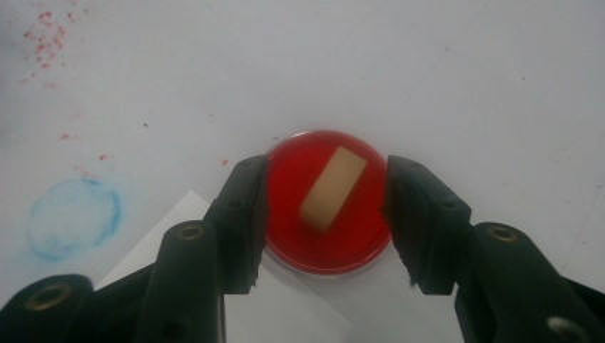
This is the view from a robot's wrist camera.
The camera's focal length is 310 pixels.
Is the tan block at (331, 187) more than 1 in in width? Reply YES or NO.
NO
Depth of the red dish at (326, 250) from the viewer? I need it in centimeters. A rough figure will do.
15 cm
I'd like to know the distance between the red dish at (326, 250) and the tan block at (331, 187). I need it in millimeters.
33 mm
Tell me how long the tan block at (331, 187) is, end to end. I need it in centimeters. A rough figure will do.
4 cm
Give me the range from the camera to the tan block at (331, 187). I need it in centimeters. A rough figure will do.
14 cm
